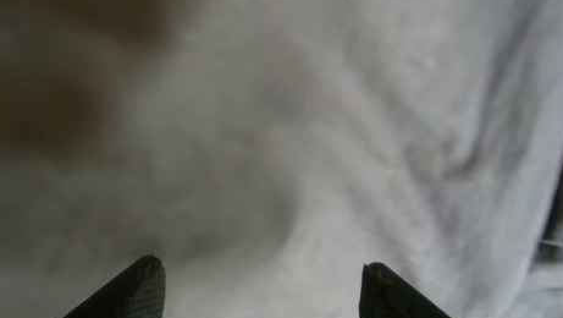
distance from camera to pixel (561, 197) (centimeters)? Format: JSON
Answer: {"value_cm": 18.9}
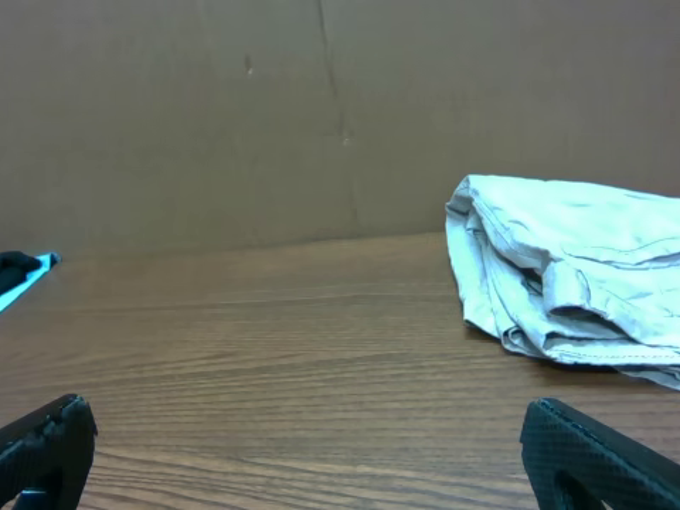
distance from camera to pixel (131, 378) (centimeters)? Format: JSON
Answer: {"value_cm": 43.4}
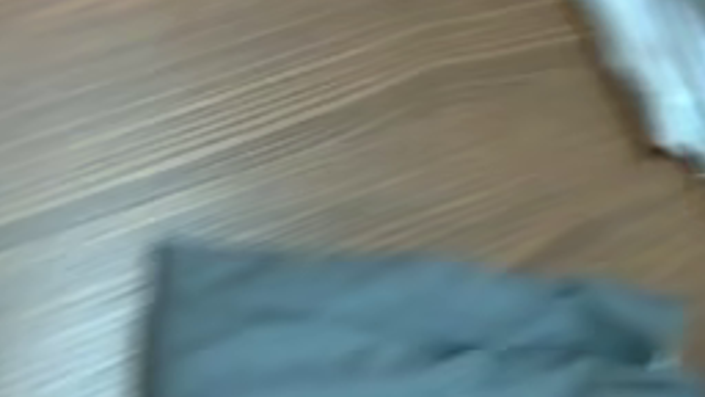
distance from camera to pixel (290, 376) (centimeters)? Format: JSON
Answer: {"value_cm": 38.8}
